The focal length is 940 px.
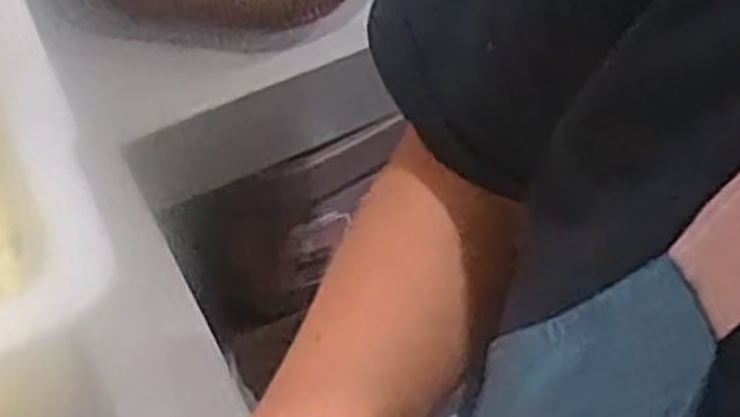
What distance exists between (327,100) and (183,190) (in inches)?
4.59

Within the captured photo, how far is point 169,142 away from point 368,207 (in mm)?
273

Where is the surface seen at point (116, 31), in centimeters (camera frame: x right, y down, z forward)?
(-17.4, -12.1, 64.1)

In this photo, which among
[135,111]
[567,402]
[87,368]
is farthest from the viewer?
[135,111]

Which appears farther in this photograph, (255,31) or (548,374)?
(255,31)

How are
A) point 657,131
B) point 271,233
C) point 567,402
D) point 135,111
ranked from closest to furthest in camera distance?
1. point 567,402
2. point 657,131
3. point 135,111
4. point 271,233

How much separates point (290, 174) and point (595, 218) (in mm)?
403

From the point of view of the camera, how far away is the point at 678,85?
33.0 centimetres

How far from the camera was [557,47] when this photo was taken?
0.334m

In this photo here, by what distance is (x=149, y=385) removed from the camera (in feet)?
1.517

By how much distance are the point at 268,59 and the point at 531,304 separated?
13.23 inches

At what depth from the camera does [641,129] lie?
1.107ft

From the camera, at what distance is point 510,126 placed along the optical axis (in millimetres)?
347

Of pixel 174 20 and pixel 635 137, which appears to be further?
pixel 174 20

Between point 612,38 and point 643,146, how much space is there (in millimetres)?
41

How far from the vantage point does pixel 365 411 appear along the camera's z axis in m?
0.334

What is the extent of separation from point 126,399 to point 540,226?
22.8cm

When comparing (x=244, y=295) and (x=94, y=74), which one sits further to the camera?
(x=244, y=295)

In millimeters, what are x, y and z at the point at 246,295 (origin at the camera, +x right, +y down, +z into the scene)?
(-103, 72, 786)

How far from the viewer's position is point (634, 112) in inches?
13.21

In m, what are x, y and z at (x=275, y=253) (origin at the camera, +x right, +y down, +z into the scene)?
(-0.077, 0.037, 0.772)

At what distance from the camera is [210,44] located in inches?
25.08

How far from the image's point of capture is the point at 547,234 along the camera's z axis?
0.348 m
